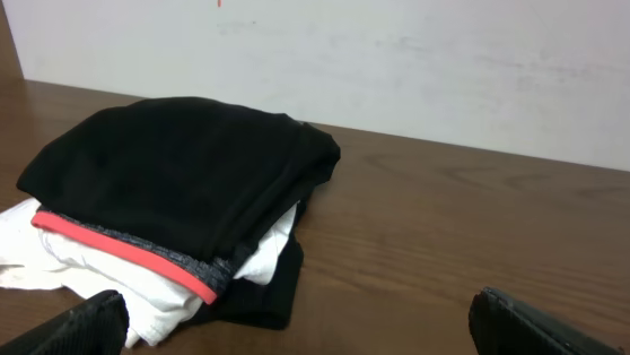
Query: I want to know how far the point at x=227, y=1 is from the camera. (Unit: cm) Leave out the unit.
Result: 53.9
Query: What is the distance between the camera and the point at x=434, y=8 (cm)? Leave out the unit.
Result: 52.2
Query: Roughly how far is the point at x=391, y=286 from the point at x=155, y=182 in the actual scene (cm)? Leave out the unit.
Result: 21.7
